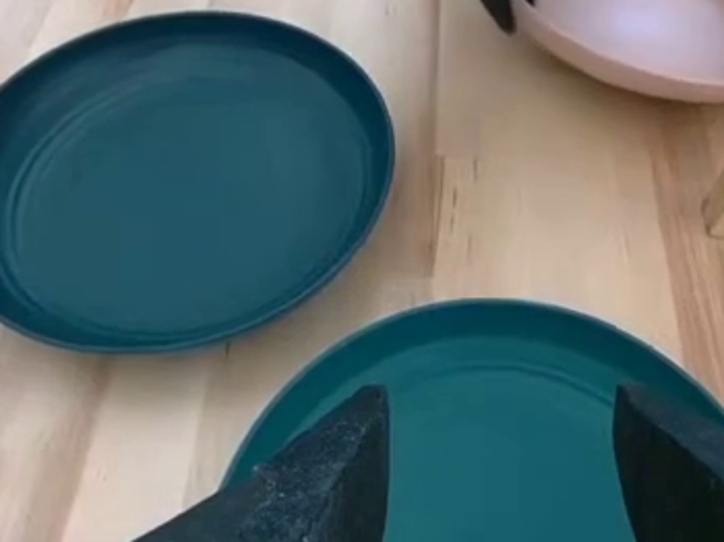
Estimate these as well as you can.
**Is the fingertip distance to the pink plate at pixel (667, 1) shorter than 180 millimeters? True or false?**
False.

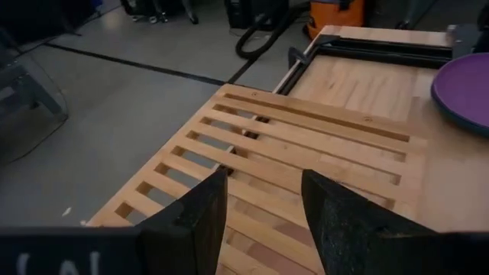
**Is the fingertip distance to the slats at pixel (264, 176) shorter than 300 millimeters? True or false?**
True.

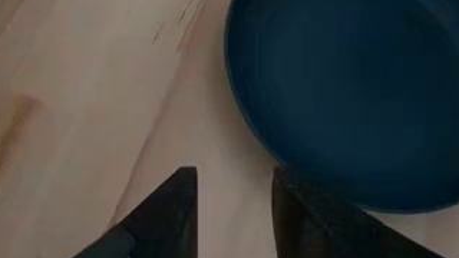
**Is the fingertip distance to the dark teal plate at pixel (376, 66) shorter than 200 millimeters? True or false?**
False.

